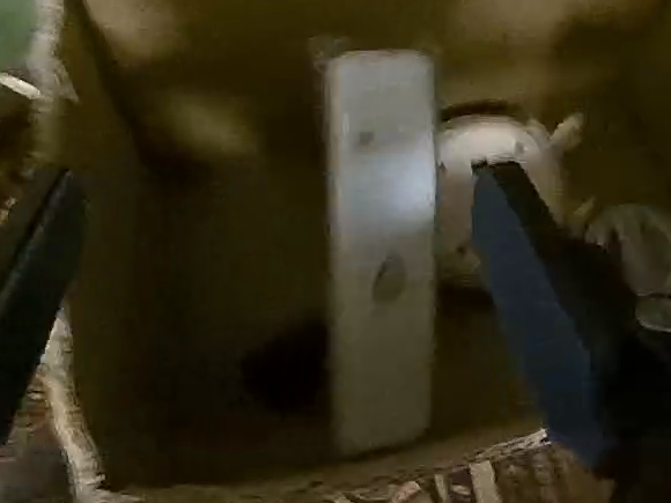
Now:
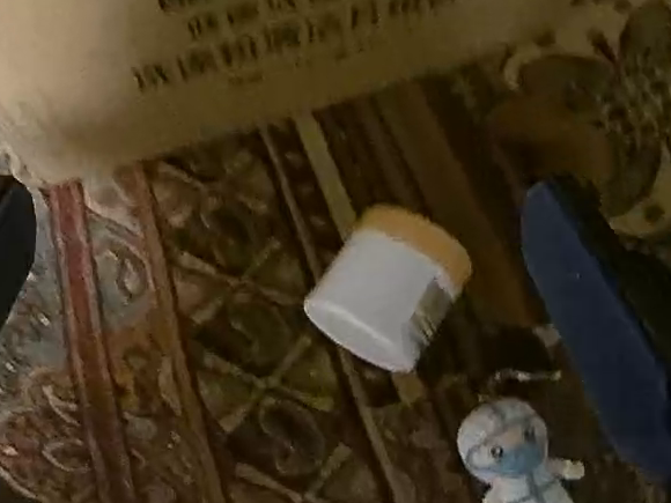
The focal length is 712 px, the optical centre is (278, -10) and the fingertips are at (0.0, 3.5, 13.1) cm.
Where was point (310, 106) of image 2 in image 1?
[486, 450]
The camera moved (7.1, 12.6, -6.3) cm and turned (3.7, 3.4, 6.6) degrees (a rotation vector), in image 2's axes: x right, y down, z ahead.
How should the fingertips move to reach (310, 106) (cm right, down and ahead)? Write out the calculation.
In image 1: (486, 450)
Lens distortion: too large to triangulate
Depth ≈ 26.9 cm
Right of the camera = (x − centre x) × depth / focal length = (310 − 278) × 26.9 / 712 = 1.2 cm
Down from the camera = (y − centre y) × depth / focal length = (106 − (-10)) × 26.9 / 712 = 4.4 cm
Offset = (right, down, depth) − fingertips = (1.2, 4.4, 26.9) − (0.0, 3.5, 13.1) = (1.2, 0.9, 13.8) cm
Between the fingers? no
